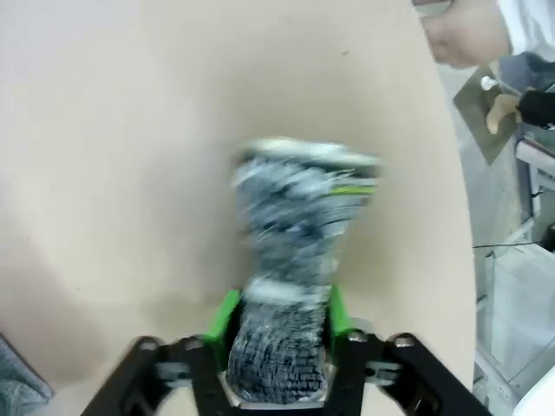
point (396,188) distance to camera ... 15.3 centimetres
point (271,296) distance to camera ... 11.6 centimetres
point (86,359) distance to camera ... 15.6 centimetres
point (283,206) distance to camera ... 10.5 centimetres
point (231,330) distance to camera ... 12.0 centimetres
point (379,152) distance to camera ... 14.5 centimetres
